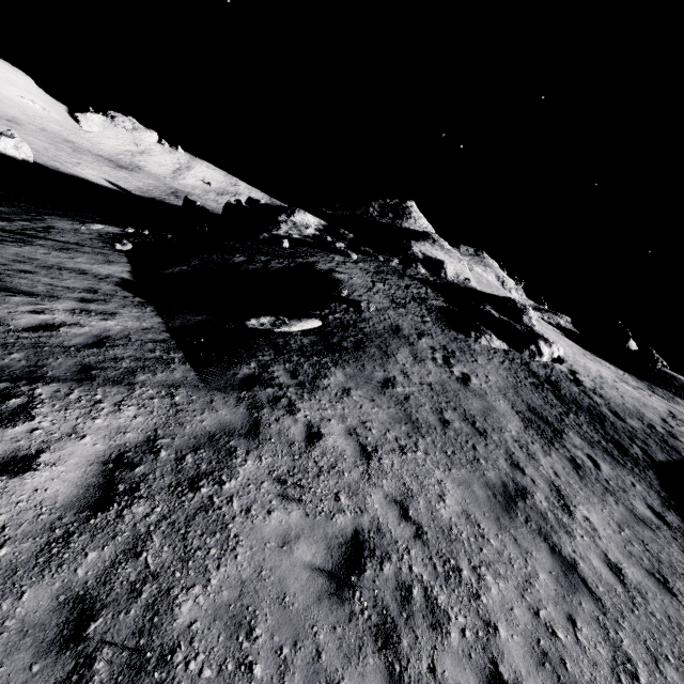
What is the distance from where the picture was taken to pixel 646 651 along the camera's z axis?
471cm

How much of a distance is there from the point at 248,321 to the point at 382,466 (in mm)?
6862

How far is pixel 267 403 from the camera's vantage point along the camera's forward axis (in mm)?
6871

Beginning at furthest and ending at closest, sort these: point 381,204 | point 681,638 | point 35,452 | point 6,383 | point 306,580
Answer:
point 381,204, point 681,638, point 6,383, point 35,452, point 306,580

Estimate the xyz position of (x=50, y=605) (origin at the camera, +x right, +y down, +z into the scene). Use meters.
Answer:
(-2.54, 2.29, 2.98)

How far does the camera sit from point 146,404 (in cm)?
556

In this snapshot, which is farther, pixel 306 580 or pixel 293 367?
pixel 293 367

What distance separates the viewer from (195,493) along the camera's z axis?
4.42 meters

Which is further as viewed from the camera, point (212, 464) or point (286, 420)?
point (286, 420)

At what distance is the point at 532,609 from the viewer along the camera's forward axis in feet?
15.3

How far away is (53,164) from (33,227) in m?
88.6

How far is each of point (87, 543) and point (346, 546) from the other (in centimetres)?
291

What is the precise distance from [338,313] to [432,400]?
6.15 m

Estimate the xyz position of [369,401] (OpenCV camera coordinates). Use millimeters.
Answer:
(693, 1508, 8695)

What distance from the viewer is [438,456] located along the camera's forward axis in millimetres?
7422

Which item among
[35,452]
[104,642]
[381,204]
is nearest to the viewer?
[104,642]

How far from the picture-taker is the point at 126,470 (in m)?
4.41

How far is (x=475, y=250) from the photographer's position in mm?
62469

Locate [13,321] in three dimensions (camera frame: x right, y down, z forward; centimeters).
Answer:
(-640, -41, 666)

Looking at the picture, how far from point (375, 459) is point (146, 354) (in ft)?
17.2

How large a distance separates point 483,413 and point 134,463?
924 centimetres

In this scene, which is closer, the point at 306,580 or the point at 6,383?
the point at 306,580

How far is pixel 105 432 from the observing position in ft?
15.7
